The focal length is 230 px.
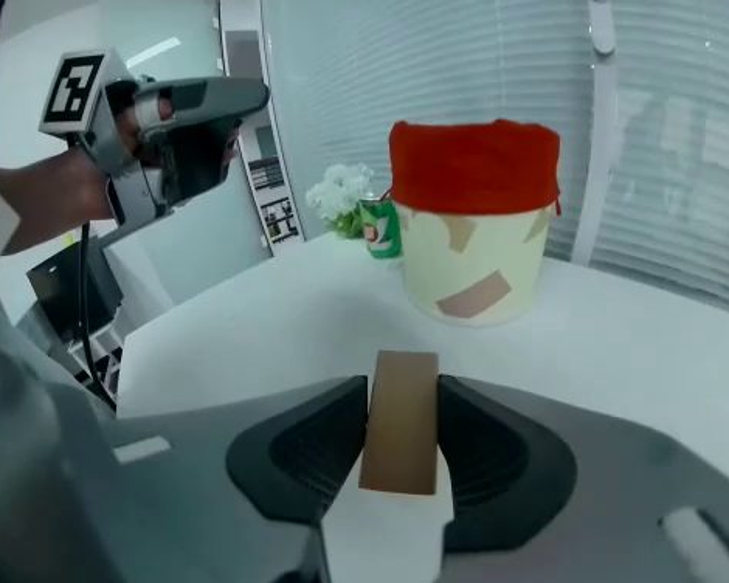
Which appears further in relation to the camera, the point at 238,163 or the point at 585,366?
the point at 238,163

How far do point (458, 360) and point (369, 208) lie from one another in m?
0.253

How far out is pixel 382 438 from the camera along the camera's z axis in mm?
98

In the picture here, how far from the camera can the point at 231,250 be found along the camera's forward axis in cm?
174.4

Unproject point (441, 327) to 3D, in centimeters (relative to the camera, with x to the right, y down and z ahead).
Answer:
(8.5, 4.2, 25.2)

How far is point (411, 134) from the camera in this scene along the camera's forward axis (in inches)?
6.48

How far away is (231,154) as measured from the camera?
0.620 feet

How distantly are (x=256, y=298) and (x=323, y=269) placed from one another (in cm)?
12.3

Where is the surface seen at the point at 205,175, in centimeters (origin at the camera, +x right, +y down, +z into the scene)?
(-14.7, -9.8, 18.1)

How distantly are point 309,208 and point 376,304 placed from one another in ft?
2.640

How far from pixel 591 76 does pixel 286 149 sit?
3.380ft

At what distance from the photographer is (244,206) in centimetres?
170.2

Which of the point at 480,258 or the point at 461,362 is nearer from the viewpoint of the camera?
the point at 480,258

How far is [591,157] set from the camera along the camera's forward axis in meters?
0.203

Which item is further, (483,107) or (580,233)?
(483,107)

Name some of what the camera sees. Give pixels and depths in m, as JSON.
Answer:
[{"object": "container", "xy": [473, 269], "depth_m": 0.198}, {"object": "brown block", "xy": [404, 430], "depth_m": 0.098}]

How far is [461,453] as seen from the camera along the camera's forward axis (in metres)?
0.081

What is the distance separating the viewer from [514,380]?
0.178 metres
